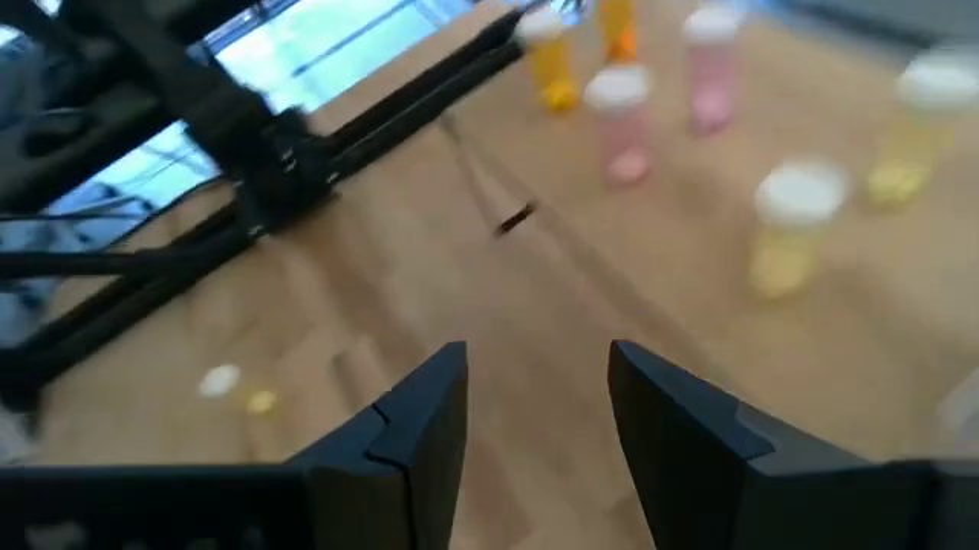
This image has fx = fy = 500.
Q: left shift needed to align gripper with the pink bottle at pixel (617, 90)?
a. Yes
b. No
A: b
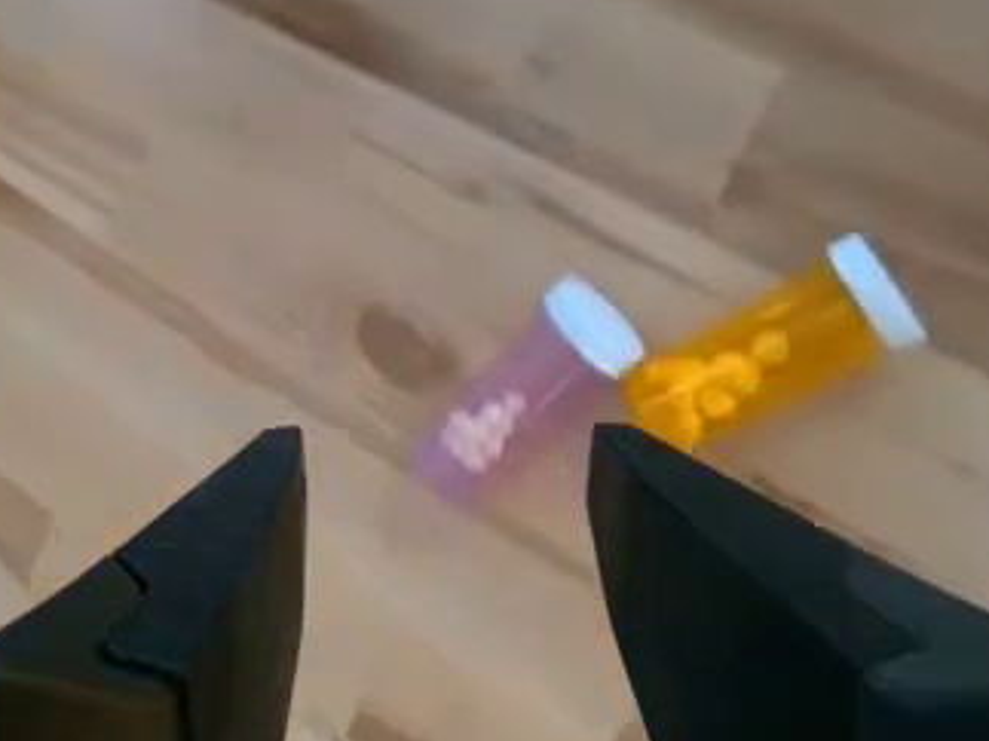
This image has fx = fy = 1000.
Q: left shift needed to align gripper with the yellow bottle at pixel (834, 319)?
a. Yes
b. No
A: b
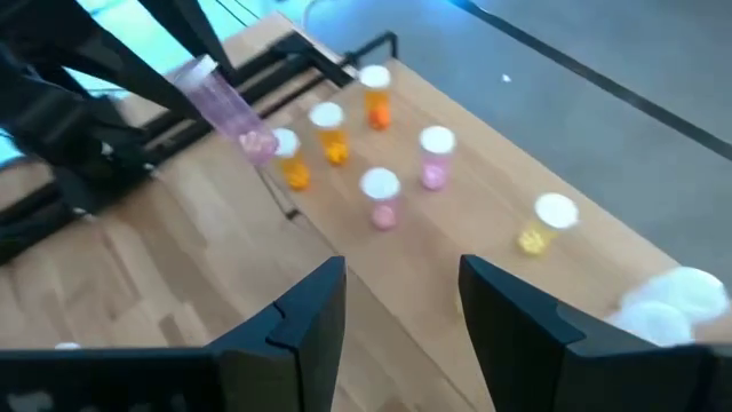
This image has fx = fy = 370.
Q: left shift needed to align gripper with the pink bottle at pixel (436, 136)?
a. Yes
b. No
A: b
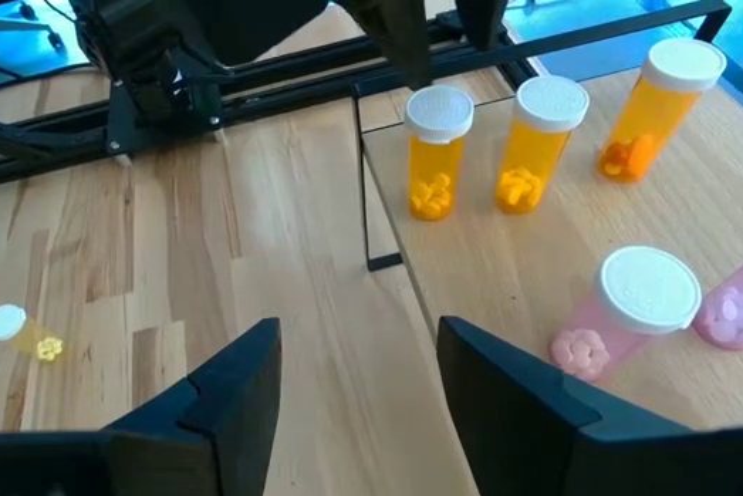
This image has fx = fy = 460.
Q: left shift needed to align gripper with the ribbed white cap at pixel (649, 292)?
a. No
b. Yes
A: a
